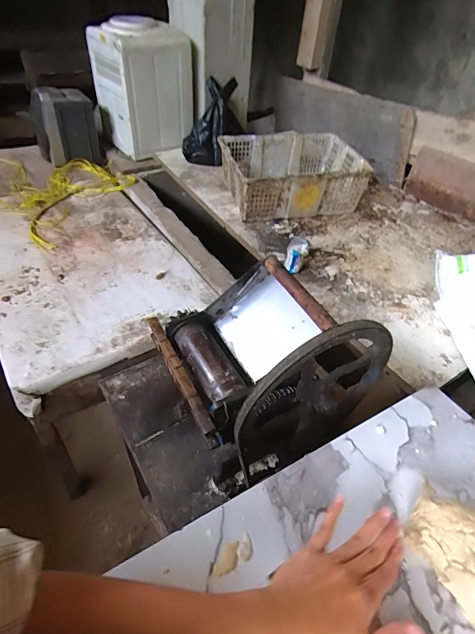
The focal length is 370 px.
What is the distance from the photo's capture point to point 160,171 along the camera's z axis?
155.4cm

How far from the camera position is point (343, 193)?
1.29 m

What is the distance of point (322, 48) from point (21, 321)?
1.67 metres

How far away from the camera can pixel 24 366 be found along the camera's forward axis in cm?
82.5

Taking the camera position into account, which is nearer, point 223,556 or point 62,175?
point 223,556

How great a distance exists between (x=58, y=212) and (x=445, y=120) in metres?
1.40

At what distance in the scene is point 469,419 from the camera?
0.52m

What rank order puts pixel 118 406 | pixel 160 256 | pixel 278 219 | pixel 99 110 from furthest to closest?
pixel 99 110, pixel 278 219, pixel 160 256, pixel 118 406

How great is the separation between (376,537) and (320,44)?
192.3 centimetres

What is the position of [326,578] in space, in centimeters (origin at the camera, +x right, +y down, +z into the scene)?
(7.4, 21.7, 30.9)

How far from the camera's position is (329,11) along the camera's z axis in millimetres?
1596

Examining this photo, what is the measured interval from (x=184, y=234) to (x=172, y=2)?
1023mm

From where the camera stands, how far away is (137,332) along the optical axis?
92.5cm

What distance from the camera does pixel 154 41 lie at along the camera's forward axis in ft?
4.93

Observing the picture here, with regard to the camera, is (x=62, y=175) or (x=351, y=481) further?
(x=62, y=175)

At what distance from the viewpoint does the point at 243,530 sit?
1.305ft

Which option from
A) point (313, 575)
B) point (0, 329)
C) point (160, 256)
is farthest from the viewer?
point (160, 256)

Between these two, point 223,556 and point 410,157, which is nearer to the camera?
point 223,556

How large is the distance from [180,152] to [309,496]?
61.48 inches

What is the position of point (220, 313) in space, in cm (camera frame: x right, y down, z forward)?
(-2.9, -0.6, 62.3)

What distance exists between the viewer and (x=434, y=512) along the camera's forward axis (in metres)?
0.39

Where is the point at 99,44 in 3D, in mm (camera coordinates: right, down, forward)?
(-541, -1066, 1455)

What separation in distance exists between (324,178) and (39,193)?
100.6 cm
